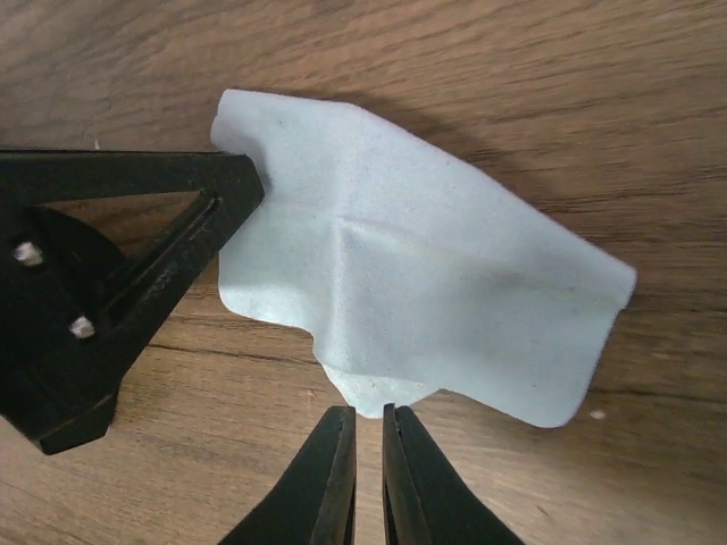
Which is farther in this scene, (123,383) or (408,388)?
(123,383)

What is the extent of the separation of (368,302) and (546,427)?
0.058 m

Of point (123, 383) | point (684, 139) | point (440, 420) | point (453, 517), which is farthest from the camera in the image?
point (123, 383)

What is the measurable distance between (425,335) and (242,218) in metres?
0.066

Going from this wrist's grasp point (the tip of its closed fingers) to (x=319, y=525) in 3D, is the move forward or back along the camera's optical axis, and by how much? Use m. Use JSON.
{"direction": "back", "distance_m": 0.039}

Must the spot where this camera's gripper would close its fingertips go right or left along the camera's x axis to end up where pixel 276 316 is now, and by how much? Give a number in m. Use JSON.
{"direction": "left", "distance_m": 0.030}

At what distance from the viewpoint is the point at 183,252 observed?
0.127 m

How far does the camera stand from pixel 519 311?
4.45 inches

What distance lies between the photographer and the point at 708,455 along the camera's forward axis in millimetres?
99

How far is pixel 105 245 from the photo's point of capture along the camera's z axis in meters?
0.180

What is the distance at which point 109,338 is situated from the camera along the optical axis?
0.114 m

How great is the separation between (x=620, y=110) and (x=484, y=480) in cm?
10.2

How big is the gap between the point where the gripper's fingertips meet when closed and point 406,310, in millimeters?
41

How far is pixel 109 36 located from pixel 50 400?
0.516 ft

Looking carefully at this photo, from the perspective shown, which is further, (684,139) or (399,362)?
(399,362)

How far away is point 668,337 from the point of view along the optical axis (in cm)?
10.2

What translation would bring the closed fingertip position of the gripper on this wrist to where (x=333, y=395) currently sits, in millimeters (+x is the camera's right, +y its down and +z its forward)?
(-11, 5, 48)

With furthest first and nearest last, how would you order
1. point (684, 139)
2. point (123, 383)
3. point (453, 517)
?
point (123, 383)
point (684, 139)
point (453, 517)

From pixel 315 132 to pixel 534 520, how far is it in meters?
0.125

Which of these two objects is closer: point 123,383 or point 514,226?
point 514,226

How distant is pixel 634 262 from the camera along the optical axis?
104 millimetres

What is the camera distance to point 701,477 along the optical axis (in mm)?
100

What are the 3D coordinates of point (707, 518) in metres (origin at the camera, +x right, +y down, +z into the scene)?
(0.078, 0.056, 0.100)

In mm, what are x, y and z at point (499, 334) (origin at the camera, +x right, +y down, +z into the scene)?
(36, 16, 116)

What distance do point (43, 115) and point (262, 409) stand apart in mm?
179

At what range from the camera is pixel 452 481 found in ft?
0.205

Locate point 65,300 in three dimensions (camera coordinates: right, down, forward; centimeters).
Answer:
(-7.2, 0.7, 10.7)
